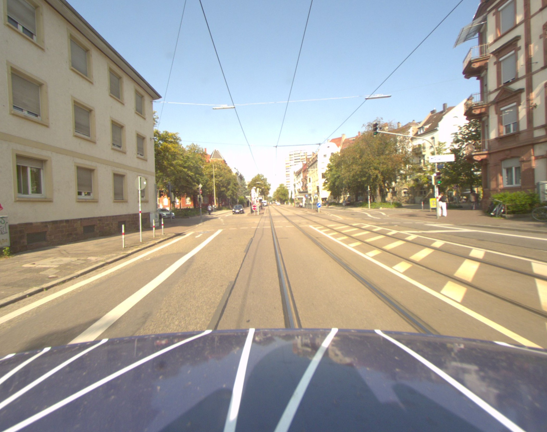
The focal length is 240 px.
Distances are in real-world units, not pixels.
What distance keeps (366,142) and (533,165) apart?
77.2 feet

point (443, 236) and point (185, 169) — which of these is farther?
point (185, 169)

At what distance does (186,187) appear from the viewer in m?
37.0

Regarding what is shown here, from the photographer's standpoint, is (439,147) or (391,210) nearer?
(391,210)

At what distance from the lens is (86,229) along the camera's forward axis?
11021 mm

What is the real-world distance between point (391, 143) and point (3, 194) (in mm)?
40664

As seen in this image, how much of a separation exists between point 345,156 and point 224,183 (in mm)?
35813

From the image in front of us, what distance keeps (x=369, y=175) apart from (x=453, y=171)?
11.0m

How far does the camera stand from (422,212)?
24508 mm

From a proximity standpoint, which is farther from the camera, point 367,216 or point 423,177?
point 423,177

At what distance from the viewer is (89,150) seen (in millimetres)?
11171

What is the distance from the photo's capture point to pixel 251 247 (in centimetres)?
918

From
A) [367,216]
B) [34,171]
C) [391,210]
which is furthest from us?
[391,210]

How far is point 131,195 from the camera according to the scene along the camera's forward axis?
14.8 meters

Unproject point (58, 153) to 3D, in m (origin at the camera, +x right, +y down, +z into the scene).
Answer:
(-9.05, -2.63, 9.40)

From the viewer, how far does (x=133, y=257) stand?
334 inches

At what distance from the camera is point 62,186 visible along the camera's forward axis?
31.4 ft

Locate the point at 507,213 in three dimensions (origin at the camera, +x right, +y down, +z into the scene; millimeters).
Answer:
(13121, -155, 15109)

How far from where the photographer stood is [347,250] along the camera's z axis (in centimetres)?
825

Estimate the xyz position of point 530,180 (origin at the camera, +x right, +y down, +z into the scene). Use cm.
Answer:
(1670, -235, 1759)

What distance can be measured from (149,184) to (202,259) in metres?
12.6

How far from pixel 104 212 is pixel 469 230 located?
18192 mm

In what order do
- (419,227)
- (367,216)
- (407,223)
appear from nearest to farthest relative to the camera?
(419,227), (407,223), (367,216)
